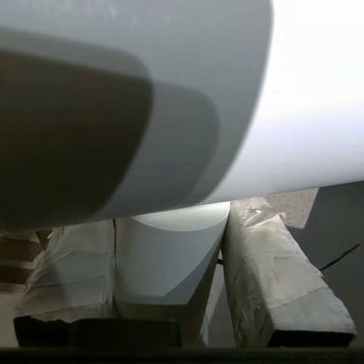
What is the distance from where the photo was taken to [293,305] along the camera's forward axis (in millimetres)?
77

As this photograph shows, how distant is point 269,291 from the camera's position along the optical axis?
8.0 centimetres

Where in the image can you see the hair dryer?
[95,116]

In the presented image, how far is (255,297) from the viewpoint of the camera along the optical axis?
3.26 inches

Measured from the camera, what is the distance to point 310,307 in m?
0.077
